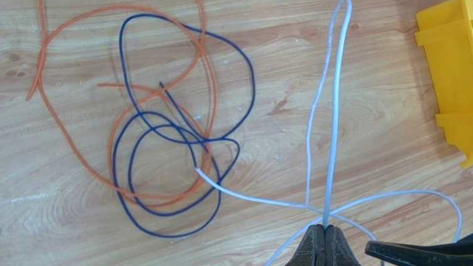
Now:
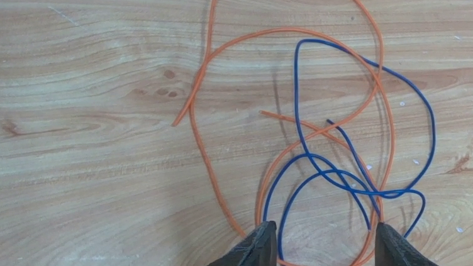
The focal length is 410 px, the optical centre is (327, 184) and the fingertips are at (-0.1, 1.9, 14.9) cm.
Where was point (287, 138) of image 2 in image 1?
[127, 100]
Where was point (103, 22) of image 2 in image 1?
out of view
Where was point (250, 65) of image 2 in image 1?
[86, 42]
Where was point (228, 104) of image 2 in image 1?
[72, 77]
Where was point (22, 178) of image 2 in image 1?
out of view
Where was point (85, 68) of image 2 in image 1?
out of view
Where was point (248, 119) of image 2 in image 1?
[91, 88]
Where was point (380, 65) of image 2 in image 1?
[203, 31]
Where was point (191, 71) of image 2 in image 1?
[34, 52]
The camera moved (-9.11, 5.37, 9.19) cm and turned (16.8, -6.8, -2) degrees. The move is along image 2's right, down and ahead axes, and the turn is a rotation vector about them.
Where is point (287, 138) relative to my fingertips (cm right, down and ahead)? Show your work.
Match in image 1: (127, 100)
Lens distortion: small
Corrected for the turn = (127, 100) rotated by (-16.8, 6.8, 2) degrees = (188, 217)
Parallax in x = 188 - 287 = -99 px
Pixels from centre = 188 - 327 = -139 px
Depth = (focal length * move right - pixels from centre * move ahead) / parallax = (410 * (-9.11) - (-139) * 9.19) / (-99) = (-3735.1 - (-1277.41)) / (-99) = -2457.69 / (-99) = 24.8 cm
Right of the camera = (x - centre x) * depth / focal length = (287 - 327) * 24.8 / 410 = -2.4 cm
Down from the camera = (y - centre y) * depth / focal length = (138 - 184) * 24.8 / 410 = -2.8 cm
Offset = (right, down, depth) - fingertips = (-2.4, -2.8, 24.8) - (-0.1, 1.9, 14.9) = (-2.3, -4.7, 9.9) cm
Is that point where the fingertips would close? no
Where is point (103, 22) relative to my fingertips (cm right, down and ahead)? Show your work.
Match in image 1: out of view, so can't triangulate
Estimated depth: about 21.4 cm
Right of the camera: about -11.8 cm
Down from the camera: about -8.6 cm
Offset = (right, down, depth) - fingertips = (-11.8, -8.6, 21.4) - (-0.1, 1.9, 14.9) = (-11.7, -10.5, 6.5) cm
Is that point where the fingertips would close? no
